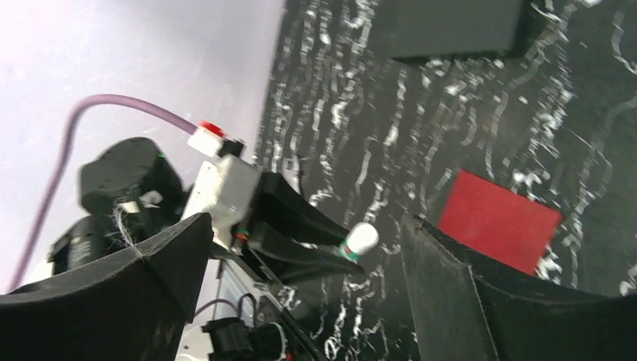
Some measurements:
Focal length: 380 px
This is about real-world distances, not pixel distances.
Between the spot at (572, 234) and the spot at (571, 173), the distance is 0.052 meters.
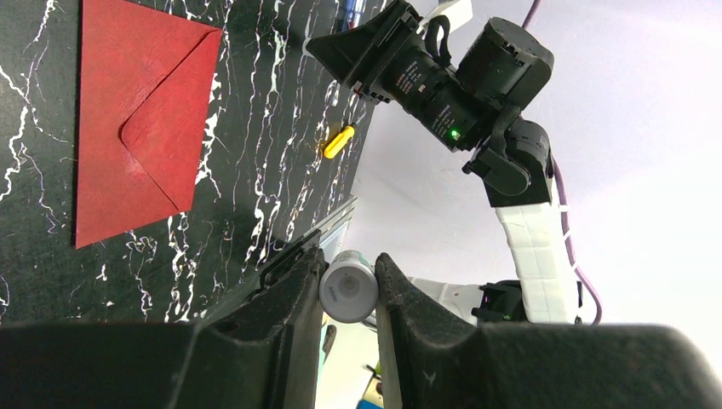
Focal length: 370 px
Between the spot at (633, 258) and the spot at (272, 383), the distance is 0.855 meters.
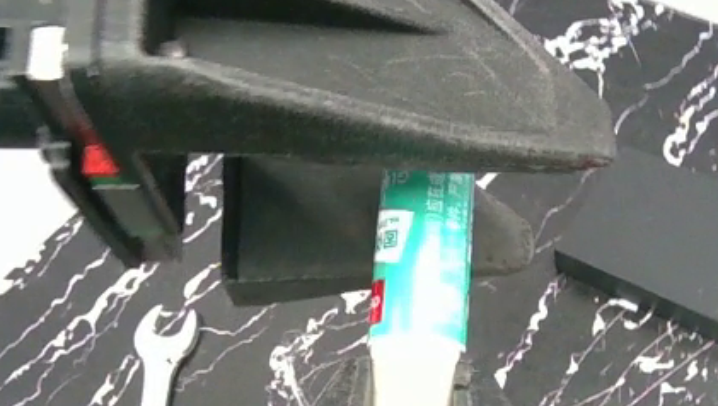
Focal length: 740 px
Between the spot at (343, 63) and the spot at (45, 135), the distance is 0.050 meters.
